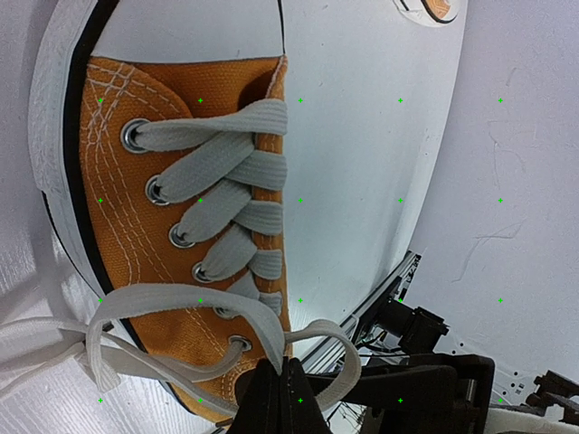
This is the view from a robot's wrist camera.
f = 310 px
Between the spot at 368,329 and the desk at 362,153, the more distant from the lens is the spot at 368,329.
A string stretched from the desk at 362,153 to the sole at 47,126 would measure 0.25 m.
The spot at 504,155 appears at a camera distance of 0.50 m.
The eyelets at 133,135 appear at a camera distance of 0.07 m.
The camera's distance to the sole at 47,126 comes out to 0.06 m.
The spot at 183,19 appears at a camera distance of 0.06 m.
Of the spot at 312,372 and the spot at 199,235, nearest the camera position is the spot at 199,235.
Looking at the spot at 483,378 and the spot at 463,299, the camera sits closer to the spot at 483,378.
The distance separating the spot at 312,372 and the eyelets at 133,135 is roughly 0.42 m.
